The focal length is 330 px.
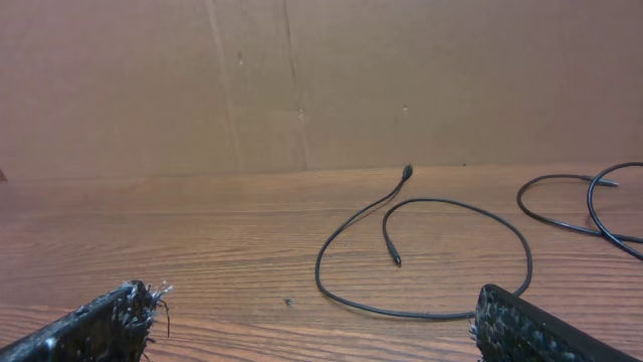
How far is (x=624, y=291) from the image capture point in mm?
302

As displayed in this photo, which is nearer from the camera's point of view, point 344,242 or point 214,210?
point 344,242

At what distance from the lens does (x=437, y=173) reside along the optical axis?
57.3 centimetres

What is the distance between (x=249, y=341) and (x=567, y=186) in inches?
19.12

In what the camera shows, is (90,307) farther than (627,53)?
No

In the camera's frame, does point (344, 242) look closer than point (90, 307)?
No

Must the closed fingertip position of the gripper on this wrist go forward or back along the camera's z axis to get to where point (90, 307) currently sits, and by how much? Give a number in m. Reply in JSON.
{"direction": "back", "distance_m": 0.021}

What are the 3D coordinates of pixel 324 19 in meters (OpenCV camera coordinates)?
(0.009, -0.267, 0.543)

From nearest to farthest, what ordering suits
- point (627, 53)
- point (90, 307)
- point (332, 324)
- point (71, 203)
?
1. point (90, 307)
2. point (332, 324)
3. point (627, 53)
4. point (71, 203)

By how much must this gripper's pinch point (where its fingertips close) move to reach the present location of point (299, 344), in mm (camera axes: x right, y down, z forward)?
(-17, 115, 201)

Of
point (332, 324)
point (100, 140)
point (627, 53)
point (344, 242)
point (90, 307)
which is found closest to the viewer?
point (90, 307)

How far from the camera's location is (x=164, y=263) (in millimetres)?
432

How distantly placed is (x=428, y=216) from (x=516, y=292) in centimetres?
15.8

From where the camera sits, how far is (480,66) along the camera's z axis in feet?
1.716

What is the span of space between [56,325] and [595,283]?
413 millimetres

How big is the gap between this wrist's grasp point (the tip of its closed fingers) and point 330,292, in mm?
269

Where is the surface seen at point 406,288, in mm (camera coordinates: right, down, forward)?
(92, 113, 340)

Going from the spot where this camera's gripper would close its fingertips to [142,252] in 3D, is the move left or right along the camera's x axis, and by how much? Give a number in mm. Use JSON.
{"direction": "left", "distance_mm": 251}

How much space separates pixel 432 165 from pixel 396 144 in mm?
78

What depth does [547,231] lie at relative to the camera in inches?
15.40

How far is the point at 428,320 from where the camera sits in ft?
0.986

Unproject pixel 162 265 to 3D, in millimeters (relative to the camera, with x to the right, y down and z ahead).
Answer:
(-206, 114, 428)

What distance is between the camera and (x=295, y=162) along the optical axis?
65.9 cm

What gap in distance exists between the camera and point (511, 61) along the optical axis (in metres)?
0.511

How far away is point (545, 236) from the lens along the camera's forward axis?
38.4cm

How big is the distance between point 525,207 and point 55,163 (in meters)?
0.995

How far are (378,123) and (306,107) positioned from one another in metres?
0.135
